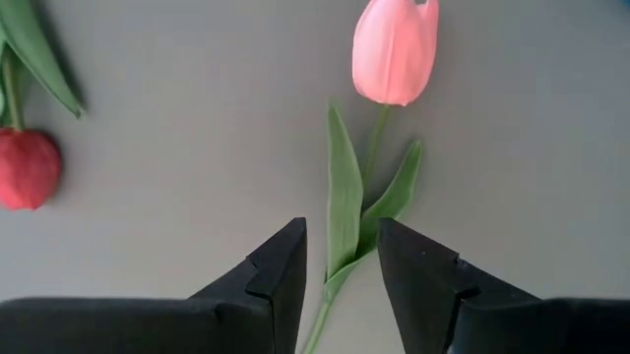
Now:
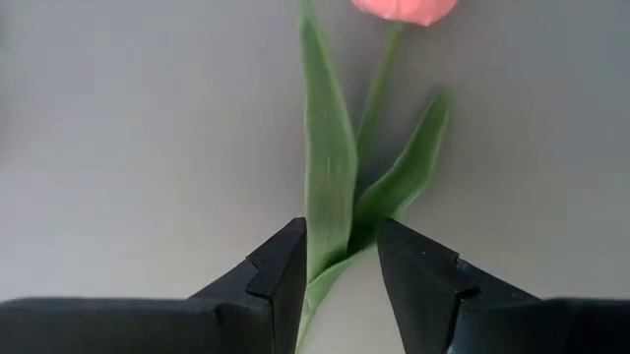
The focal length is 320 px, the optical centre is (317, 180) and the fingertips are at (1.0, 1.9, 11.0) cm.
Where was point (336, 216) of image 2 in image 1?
[348, 229]
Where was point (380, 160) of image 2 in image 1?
[375, 191]
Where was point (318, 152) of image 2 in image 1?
[336, 185]
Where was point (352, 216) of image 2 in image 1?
[359, 229]
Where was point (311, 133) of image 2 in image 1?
[332, 172]
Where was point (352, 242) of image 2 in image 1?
[359, 248]
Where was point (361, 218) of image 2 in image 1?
[365, 231]
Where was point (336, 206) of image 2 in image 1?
[348, 221]
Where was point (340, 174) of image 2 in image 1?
[351, 199]
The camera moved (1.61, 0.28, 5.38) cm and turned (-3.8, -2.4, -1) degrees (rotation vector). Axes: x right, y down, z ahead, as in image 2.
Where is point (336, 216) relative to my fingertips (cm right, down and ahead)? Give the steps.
Same point in image 1: (348, 229)
Lens distortion: small
With the camera's turn undone = (348, 229) rotated by (3.8, 2.4, 1) degrees = (361, 208)
Shift in x = 361 − 336 = 25 px
Pixels from centre = 361 − 317 = 44 px
Depth = (focal length × move right − pixels from centre × move ahead) / shift = (320 × 1.61 − 44 × 5.38) / 25 = (515.2 − 236.72) / 25 = 278.48 / 25 = 11.1 cm
Right of the camera = (x − centre x) × depth / focal length = (336 − 317) × 11.1 / 320 = 0.7 cm
Down from the camera = (y − centre y) × depth / focal length = (216 − 180) × 11.1 / 320 = 1.2 cm
From the fingertips = (right, down, depth) − fingertips = (0.7, 1.2, 11.1) − (1.0, 1.9, 11.0) = (-0.3, -0.7, 0.1) cm
Between the fingers? yes
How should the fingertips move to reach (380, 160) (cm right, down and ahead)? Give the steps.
Same point in image 1: (375, 191)
Lens distortion: small
With the camera's turn undone = (375, 191) rotated by (3.8, 2.4, 1) degrees = (389, 171)
Shift in y = 171 − 160 = 11 px
Pixels from centre = 171 − 180 = -9 px
Depth = (focal length × move down − pixels from centre × move ahead) / shift = (320 × 0.28 − (-9) × 5.38) / 11 = (89.6 − (-48.42)) / 11 = 138.02 / 11 = 12.5 cm
Right of the camera = (x − centre x) × depth / focal length = (380 − 317) × 12.5 / 320 = 2.5 cm
Down from the camera = (y − centre y) × depth / focal length = (160 − 180) × 12.5 / 320 = -0.8 cm
From the fingertips = (right, down, depth) − fingertips = (2.5, -0.8, 12.5) − (1.0, 1.9, 11.0) = (1.5, -2.7, 1.5) cm
Between the fingers? no
